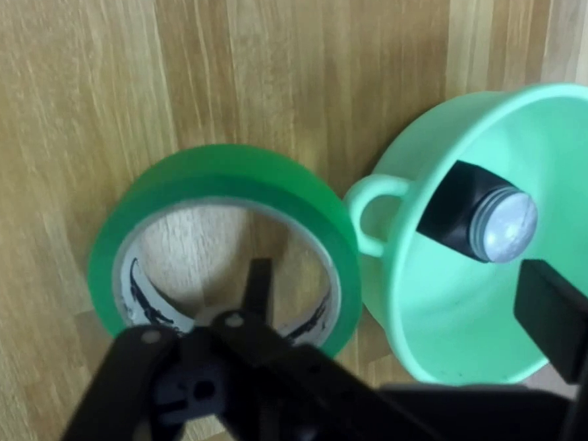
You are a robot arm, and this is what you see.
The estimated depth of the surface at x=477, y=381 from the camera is 10.1 in.
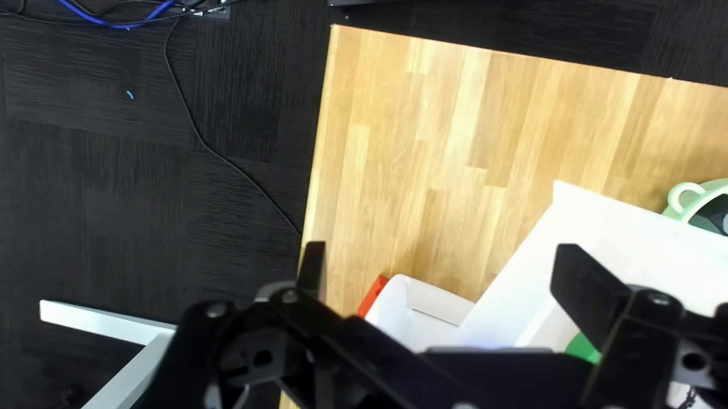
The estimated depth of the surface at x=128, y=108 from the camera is 53.0 in.
